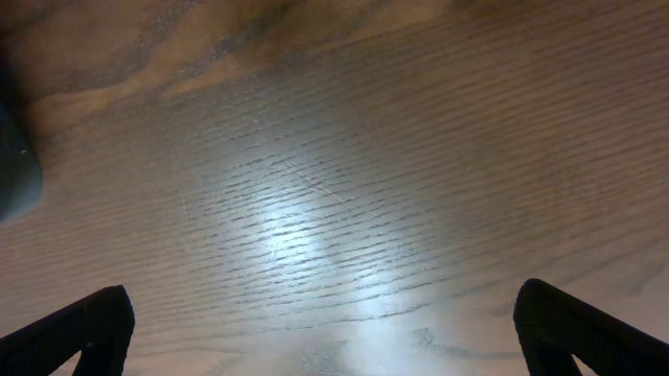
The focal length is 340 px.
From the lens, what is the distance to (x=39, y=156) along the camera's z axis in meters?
0.190

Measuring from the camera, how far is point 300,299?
220 mm

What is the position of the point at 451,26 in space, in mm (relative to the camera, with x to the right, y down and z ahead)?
(53, -71, 150)

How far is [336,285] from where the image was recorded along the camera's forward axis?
21.3cm

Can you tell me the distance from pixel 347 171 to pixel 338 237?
4.2 cm

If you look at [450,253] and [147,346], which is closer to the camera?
[450,253]

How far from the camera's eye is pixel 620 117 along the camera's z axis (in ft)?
0.528

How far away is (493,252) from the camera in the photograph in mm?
196

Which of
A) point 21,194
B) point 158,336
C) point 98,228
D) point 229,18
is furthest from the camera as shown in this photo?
point 158,336

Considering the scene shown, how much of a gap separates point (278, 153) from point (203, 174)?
0.149ft

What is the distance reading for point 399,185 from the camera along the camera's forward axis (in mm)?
183

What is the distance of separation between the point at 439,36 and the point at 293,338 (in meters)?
0.207

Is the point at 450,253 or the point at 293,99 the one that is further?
the point at 450,253

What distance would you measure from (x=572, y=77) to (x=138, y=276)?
27.0cm

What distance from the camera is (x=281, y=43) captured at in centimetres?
15.8

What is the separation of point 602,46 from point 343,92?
0.117 metres

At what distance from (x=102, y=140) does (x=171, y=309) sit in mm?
121

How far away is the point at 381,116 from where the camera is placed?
169mm

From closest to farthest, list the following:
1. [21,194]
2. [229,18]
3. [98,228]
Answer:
[229,18] → [21,194] → [98,228]

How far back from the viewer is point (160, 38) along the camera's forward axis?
0.160 meters

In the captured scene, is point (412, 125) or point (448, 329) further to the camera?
point (448, 329)

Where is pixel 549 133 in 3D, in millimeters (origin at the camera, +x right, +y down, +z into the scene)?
(108, -26, 166)

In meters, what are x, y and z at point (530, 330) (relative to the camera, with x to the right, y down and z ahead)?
(0.051, 0.037, 0.086)
